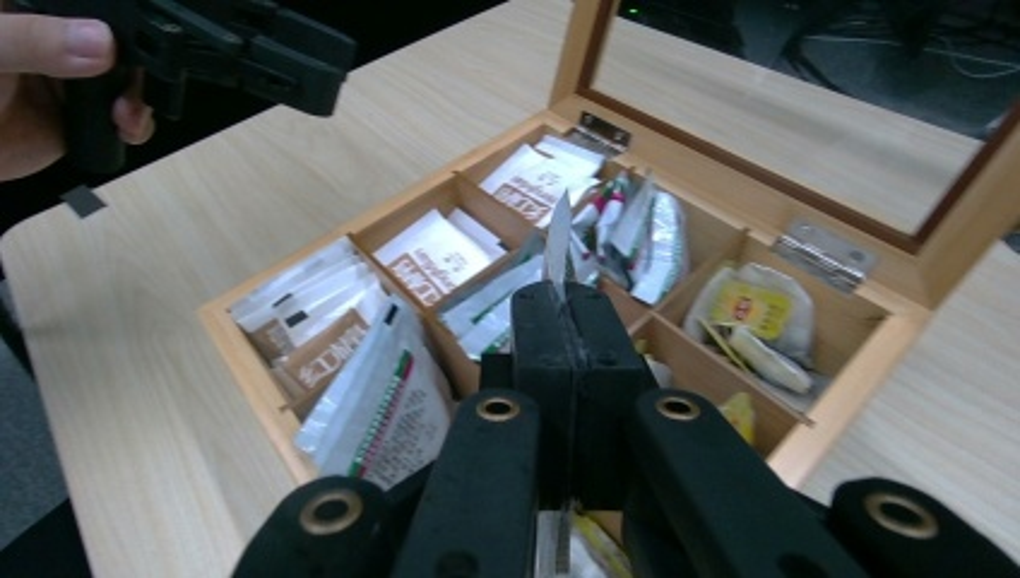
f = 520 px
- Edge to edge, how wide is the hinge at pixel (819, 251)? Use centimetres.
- 1.9 centimetres.
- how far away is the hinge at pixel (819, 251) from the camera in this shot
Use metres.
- 0.235 metres.
